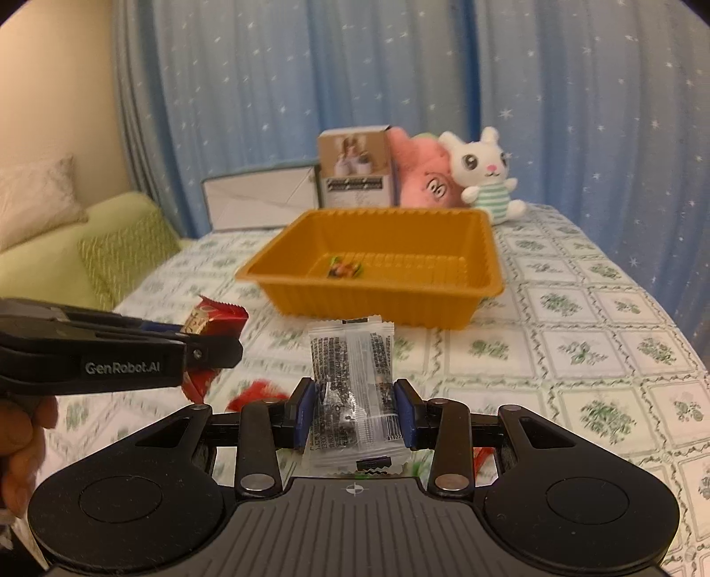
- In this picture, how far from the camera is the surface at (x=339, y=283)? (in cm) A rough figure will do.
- 31 cm.
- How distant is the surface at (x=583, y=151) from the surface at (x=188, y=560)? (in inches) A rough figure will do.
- 37 in.
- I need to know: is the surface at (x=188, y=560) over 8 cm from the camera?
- No.
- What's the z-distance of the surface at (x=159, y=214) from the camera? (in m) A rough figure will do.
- 1.24 m.
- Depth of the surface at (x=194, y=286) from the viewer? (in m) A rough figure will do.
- 0.48 m.
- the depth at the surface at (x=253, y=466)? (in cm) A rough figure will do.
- 6 cm.
